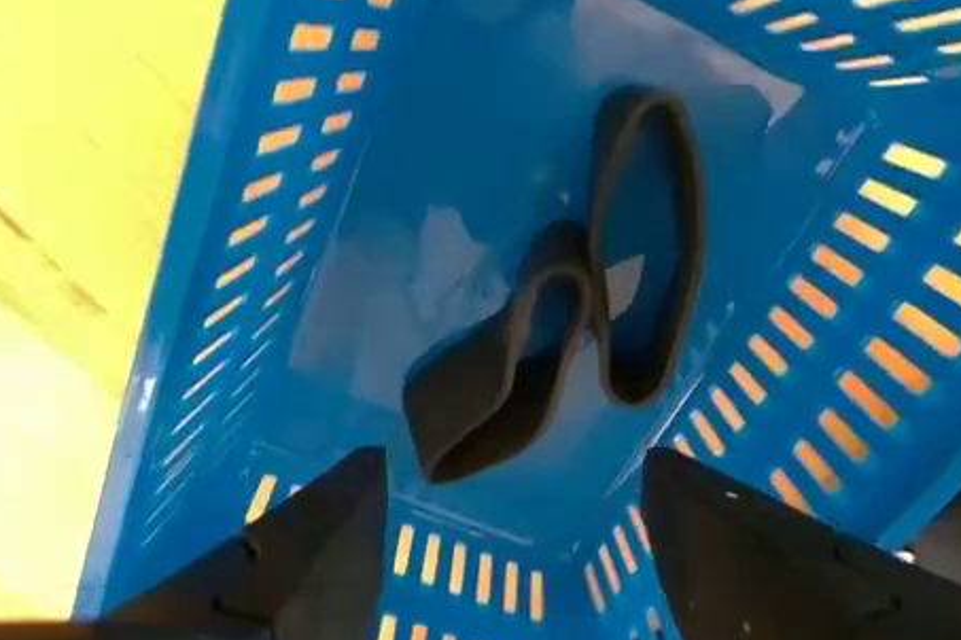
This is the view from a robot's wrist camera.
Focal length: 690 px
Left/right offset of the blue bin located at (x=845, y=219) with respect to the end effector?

Close to 2.4 in right.

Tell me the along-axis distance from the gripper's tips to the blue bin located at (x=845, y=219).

Something like 1.4 in.

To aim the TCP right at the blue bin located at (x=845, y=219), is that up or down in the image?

Shift up, then it points at the blue bin located at (x=845, y=219).

